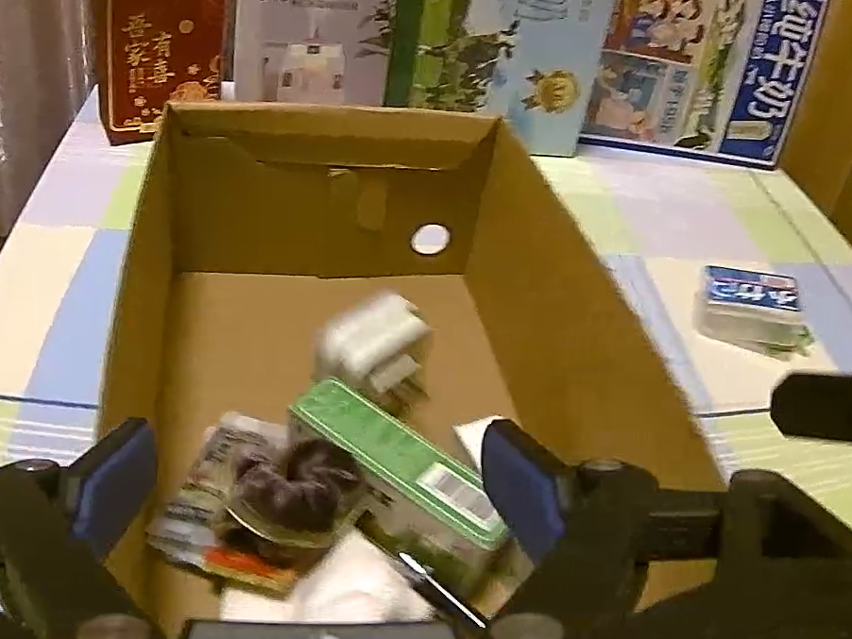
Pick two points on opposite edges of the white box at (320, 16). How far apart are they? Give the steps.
Physical size ≈ 13.3 cm
Opposite edges: (234, 8), (390, 24)
Apparent size = √((390 - 234)² + (24 - 8)²) = 157 px
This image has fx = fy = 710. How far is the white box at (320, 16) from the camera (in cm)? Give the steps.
Depth = focal length × physical size / apparent size = 710 × 13.3 / 157 = 60.1 cm
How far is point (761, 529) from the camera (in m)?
0.07
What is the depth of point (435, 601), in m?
0.27
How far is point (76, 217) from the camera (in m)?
0.53
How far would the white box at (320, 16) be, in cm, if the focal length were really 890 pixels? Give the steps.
Depth = focal length × physical size / apparent size = 890 × 13.3 / 157 = 75.4 cm
